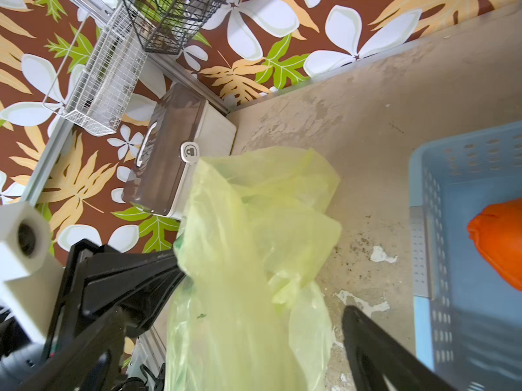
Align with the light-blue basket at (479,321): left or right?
The light-blue basket at (479,321)? right.
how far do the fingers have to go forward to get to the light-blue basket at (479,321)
Looks like 81 millimeters.
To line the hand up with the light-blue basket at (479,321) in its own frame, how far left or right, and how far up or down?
It's 244 millimeters right and 113 millimeters down.
